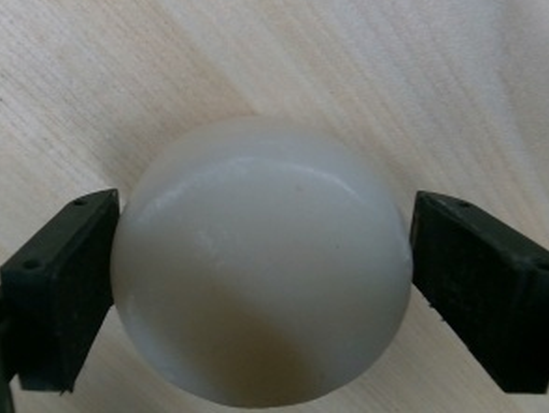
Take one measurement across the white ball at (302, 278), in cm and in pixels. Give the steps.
True size ≈ 5.8 cm
Edge pixels: (120, 218), (402, 312)
Apparent size = √((402 - 120)² + (312 - 218)²) = 297 px
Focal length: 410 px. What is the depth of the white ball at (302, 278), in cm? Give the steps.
Depth = focal length · true size / apparent size = 410 · 5.8 / 297 = 8.0 cm
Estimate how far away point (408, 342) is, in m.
0.13
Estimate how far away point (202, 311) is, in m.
0.08
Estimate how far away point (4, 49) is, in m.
0.10
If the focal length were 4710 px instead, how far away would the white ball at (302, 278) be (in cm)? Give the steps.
Depth = focal length · true size / apparent size = 4710 · 5.8 / 297 = 92.0 cm
